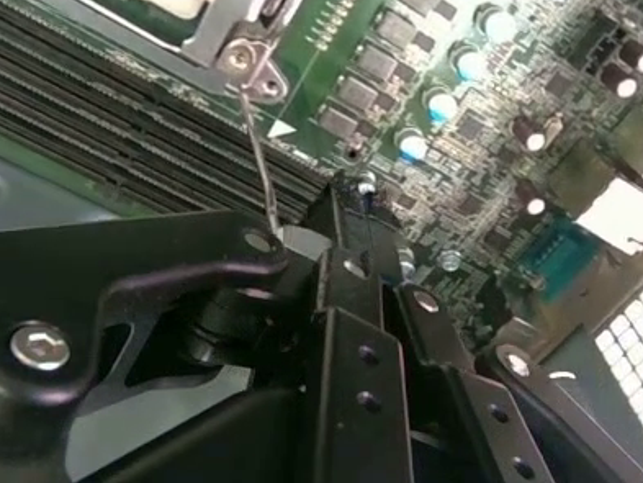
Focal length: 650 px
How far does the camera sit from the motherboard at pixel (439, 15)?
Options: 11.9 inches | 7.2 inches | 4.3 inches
7.2 inches
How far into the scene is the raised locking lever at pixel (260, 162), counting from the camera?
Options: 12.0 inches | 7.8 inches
7.8 inches
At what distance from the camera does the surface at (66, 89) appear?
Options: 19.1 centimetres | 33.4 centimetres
19.1 centimetres
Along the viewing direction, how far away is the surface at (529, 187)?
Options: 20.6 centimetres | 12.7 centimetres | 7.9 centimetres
20.6 centimetres
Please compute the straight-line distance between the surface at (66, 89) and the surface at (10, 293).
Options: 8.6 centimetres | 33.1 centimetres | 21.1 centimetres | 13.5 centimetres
13.5 centimetres
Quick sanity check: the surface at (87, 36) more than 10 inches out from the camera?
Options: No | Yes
No
